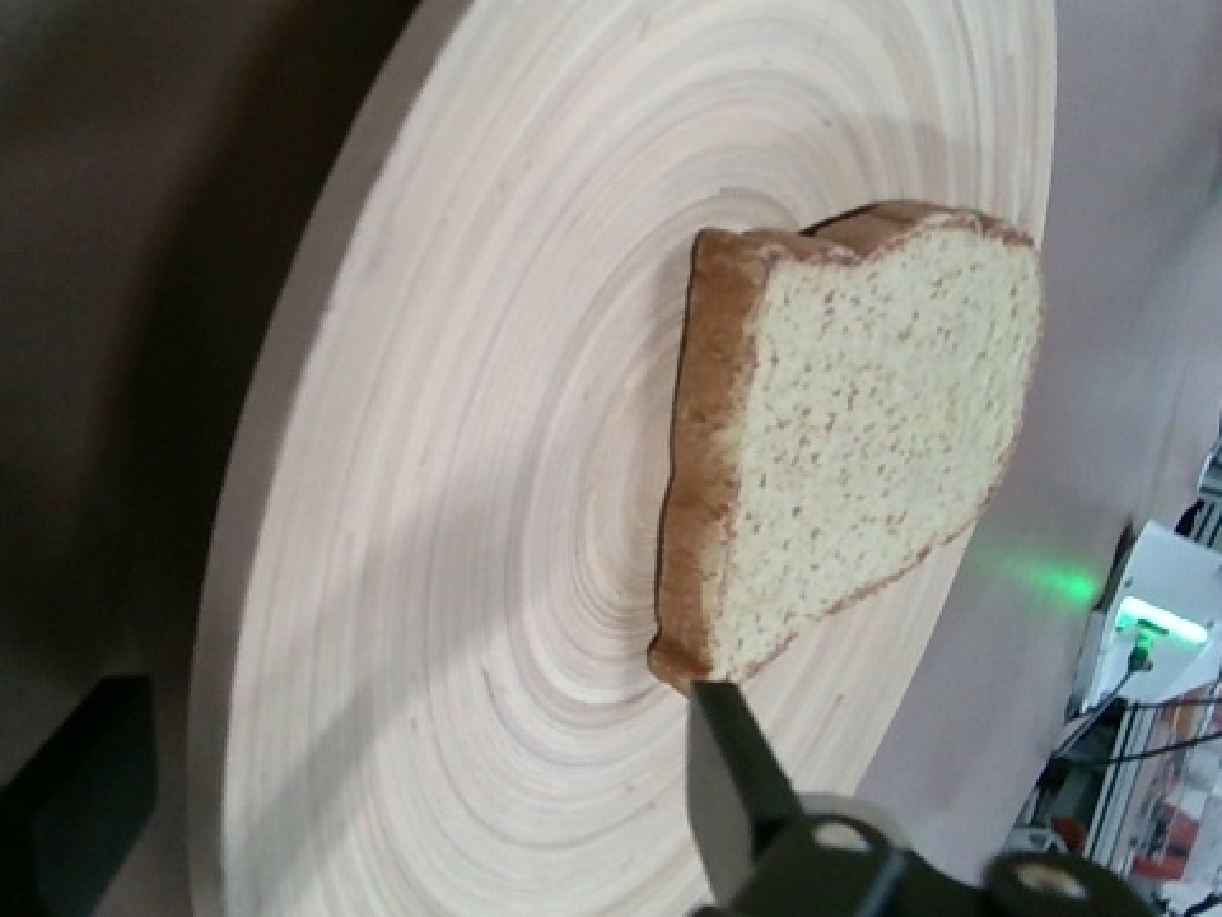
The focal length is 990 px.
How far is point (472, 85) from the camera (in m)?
0.116
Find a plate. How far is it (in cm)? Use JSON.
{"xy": [500, 413], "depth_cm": 17.2}
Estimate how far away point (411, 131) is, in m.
0.108
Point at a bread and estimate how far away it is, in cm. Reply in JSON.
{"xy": [871, 424], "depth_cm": 25.2}
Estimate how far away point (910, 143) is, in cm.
25.5
